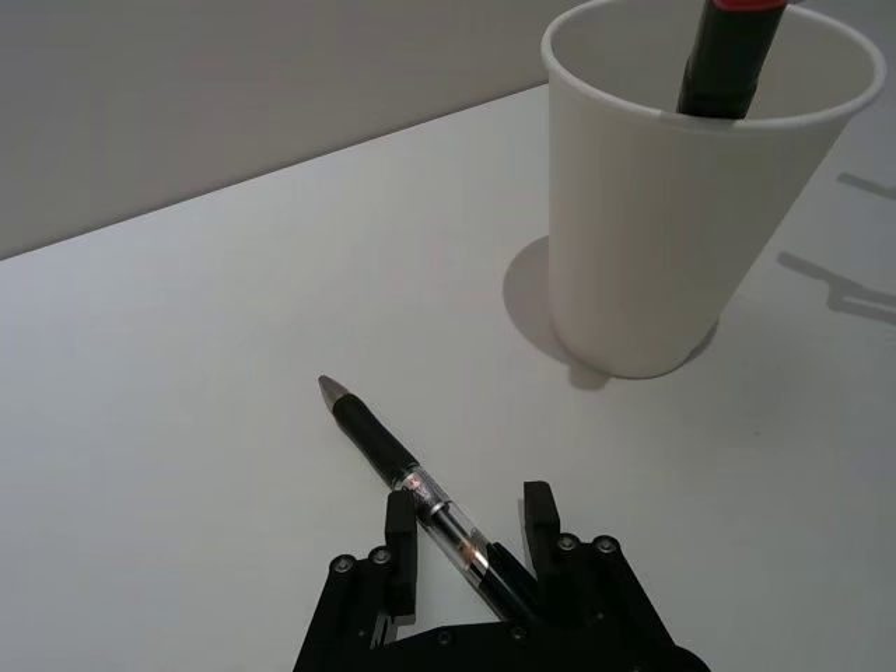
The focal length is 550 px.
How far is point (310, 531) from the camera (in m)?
0.18
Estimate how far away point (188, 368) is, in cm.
22.3
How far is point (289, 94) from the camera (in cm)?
29.7
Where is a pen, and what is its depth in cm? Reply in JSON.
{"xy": [735, 34], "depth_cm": 9.9}
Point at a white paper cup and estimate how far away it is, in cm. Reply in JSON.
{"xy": [669, 202], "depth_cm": 13.8}
